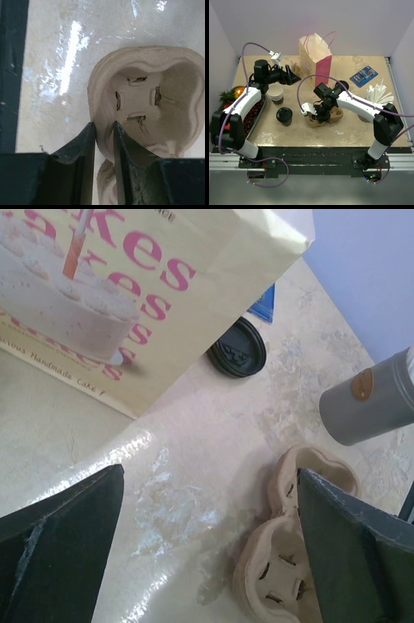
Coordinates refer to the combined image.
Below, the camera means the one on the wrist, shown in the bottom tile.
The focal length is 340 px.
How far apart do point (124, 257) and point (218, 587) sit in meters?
0.328

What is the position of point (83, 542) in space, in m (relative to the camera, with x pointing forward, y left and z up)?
(0.107, 0.039, -0.040)

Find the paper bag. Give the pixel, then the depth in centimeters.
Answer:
(118, 295), 23.3 centimeters

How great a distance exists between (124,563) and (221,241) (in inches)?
11.38

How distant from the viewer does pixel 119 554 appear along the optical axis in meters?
0.325

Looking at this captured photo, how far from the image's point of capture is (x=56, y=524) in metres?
0.090

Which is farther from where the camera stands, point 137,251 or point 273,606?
point 273,606

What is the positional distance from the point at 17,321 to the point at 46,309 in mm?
45

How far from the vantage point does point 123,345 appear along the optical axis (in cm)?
27.7

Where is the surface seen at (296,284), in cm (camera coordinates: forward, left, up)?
(65.6, -17.7, 26.0)

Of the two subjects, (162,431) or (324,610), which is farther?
(162,431)

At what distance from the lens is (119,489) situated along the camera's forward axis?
14.5 centimetres

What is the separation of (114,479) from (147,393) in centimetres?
20.1

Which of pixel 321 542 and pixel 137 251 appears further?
pixel 137 251

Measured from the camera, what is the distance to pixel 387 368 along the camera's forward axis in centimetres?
46.0

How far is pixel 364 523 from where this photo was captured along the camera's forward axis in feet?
0.271

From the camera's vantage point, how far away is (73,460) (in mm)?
335

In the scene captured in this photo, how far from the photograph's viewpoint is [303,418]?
20.73 inches
